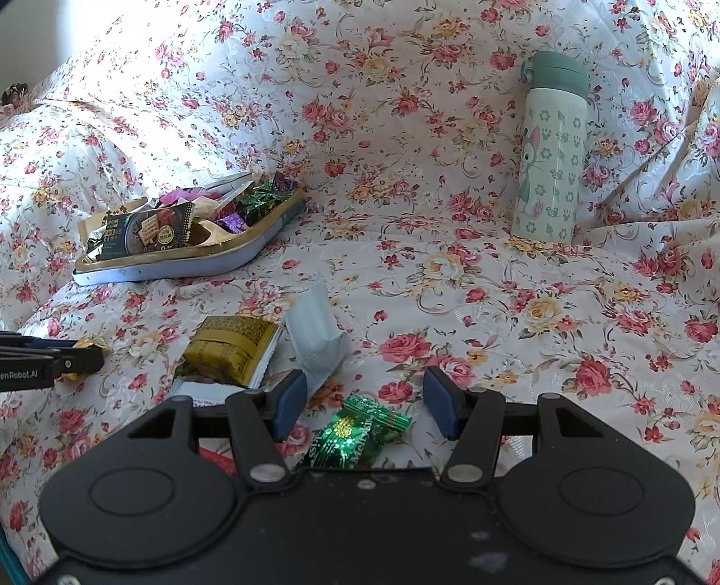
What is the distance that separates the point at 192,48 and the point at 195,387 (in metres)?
0.38

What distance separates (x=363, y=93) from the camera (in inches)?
12.45

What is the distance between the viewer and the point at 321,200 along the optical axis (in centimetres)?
41.6

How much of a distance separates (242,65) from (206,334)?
0.30 metres

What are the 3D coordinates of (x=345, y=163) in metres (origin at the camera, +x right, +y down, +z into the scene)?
(-0.029, -0.165, 0.395)

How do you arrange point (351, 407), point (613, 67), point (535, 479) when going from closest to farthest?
point (535, 479) → point (351, 407) → point (613, 67)

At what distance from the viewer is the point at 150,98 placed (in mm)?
332

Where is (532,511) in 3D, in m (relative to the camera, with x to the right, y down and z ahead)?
(0.027, 0.036, 0.043)

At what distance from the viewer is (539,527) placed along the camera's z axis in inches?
1.53

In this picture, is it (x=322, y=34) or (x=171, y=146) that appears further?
(x=171, y=146)

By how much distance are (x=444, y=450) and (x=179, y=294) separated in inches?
9.86

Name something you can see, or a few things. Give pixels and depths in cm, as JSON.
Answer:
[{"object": "pale sachet", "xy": [314, 333], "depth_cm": 15.2}, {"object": "gold candy", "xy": [92, 342], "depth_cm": 19.6}, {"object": "mint bottle", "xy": [551, 152], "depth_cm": 24.7}, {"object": "green foil candy", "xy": [357, 434], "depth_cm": 12.9}]

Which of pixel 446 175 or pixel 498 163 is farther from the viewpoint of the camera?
pixel 446 175

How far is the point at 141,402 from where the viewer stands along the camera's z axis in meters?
0.17

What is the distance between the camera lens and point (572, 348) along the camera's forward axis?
165 millimetres

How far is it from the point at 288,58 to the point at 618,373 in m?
0.39

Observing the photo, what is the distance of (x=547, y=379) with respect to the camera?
15.3 centimetres

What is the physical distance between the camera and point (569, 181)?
252 mm
